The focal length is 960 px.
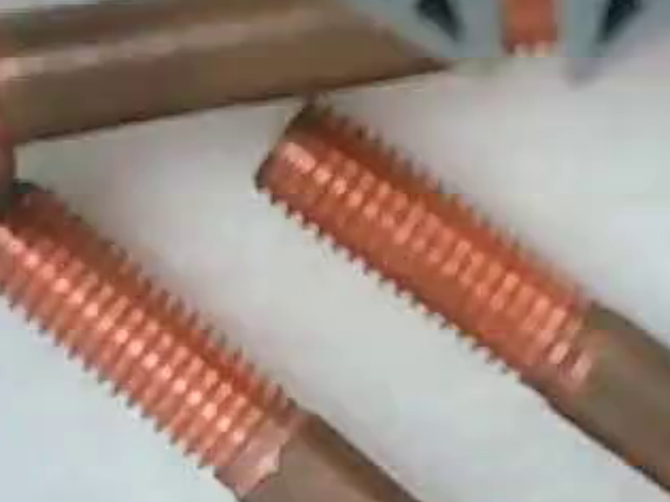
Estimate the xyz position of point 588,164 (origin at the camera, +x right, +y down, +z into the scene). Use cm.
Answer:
(4.7, -1.6, 19.0)

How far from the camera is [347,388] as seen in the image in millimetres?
170

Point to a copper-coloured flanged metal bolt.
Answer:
(173, 49)

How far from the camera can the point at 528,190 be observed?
186 mm

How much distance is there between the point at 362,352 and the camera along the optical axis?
17.2 cm

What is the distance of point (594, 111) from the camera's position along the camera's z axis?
0.193 meters

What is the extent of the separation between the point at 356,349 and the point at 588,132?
62 mm

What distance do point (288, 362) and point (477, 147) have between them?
0.055m

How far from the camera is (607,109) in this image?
0.194 m

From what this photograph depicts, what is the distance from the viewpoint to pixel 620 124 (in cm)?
19.3

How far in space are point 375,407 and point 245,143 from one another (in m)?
0.053

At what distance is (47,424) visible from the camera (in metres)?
0.159

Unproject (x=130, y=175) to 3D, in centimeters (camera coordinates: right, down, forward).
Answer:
(-3.7, -1.4, 17.4)

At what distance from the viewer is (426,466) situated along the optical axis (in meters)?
0.169
